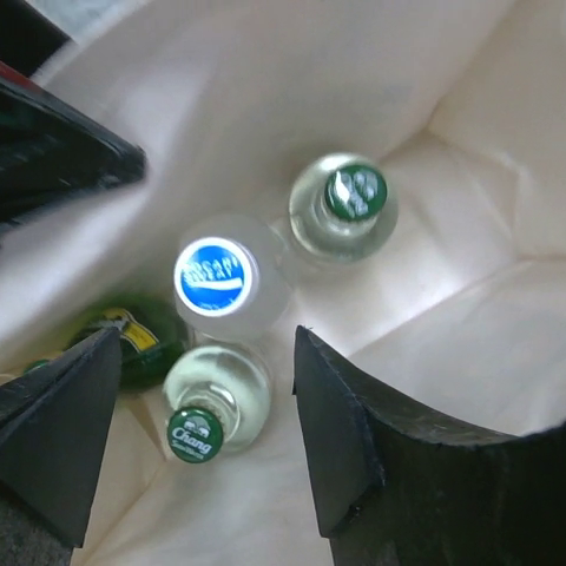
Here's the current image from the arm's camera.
[request] Suppose the canvas bag seen at (462, 93) gets nudged to the right in the picture; would it end up more centred?
[reply] No
[request] Hooking the canvas bag seen at (462, 93) and towing it rightward across the picture would take it which way, toward the centre or away from the centre?
[reply] Away from the centre
